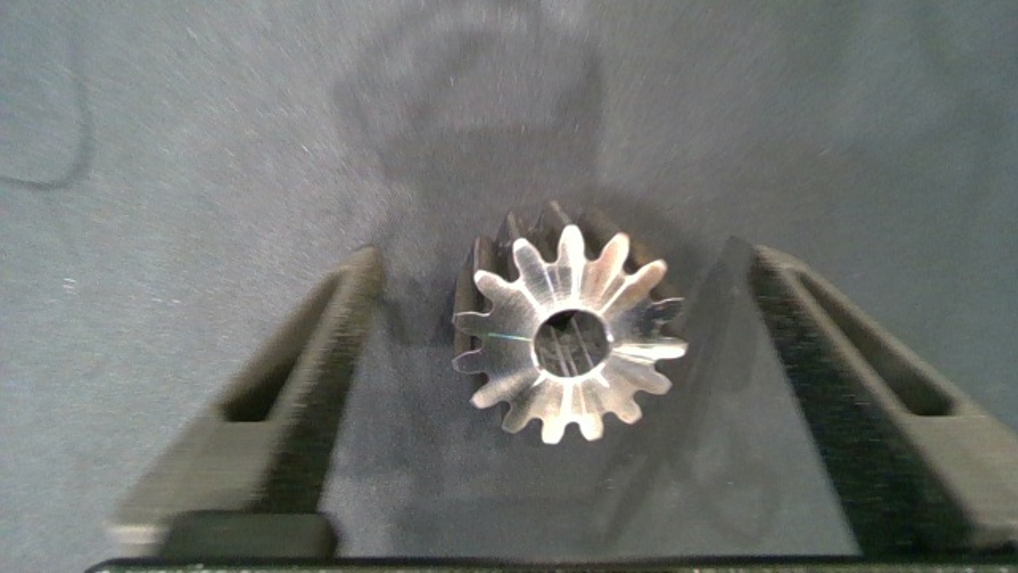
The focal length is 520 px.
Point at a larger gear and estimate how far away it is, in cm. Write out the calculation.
Pixel: (560, 387)
Endpoints: (472, 373), (651, 300)
Size in pixels = sqrt((651 - 472)**2 + (373 - 300)**2) = 193 px
Actual size ~ 3.8 cm
Distance = focal length * actual size / size in pixels = 520 * 3.8 / 193 = 10.2 cm
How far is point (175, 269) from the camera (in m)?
0.13
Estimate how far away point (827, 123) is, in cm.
12.7
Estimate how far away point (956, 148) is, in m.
0.13
